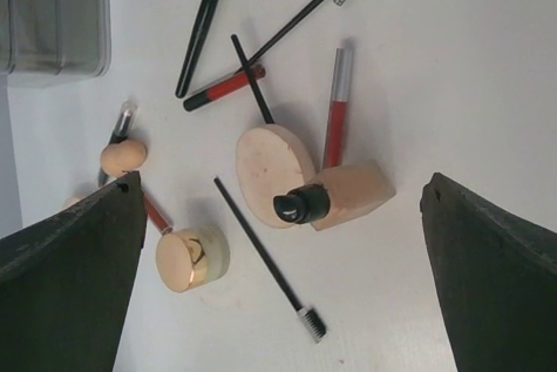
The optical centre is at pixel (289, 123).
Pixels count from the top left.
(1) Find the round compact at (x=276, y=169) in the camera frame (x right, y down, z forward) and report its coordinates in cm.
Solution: (-1.1, 3.7, 41.1)
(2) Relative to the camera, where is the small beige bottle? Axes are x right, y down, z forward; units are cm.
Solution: (3.9, 4.4, 33.3)
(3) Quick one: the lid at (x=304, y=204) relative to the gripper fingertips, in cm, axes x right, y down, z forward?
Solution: (1.1, 3.2, 15.8)
